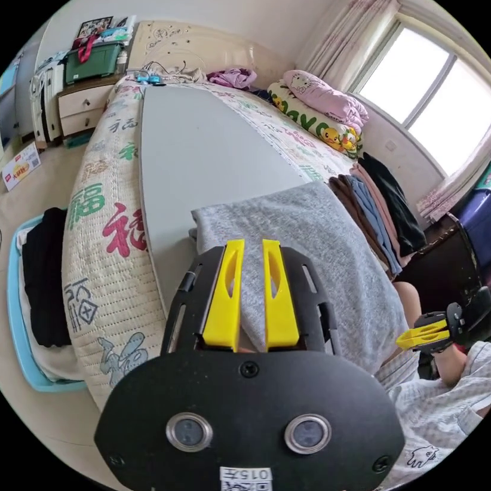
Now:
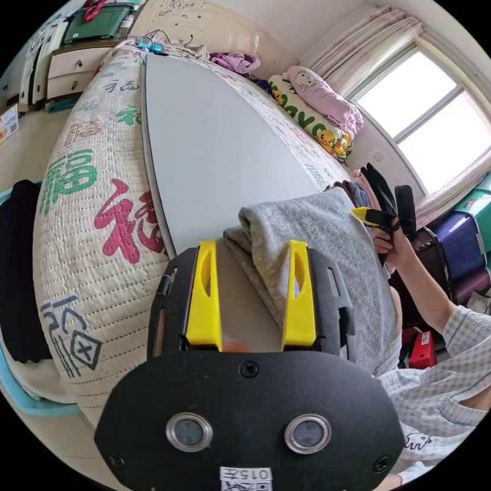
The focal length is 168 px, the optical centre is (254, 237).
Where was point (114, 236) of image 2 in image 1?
[114, 240]
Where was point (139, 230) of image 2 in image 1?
[131, 236]
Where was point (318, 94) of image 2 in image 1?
[315, 93]
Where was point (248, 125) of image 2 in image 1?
[236, 139]
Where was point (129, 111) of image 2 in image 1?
[129, 148]
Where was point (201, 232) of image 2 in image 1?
[170, 234]
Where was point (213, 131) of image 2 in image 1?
[197, 152]
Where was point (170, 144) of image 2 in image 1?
[157, 171]
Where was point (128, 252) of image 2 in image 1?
[122, 250]
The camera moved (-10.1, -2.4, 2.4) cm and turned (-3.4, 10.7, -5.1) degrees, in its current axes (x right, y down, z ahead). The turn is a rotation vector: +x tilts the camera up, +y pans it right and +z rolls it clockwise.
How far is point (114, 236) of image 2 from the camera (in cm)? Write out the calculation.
Same point in image 1: (114, 240)
Lens distortion: too large to triangulate
Estimated depth ~ 13.2 cm
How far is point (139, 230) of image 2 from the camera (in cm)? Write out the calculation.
Same point in image 1: (131, 236)
Lens distortion: too large to triangulate
Estimated depth ~ 15.0 cm
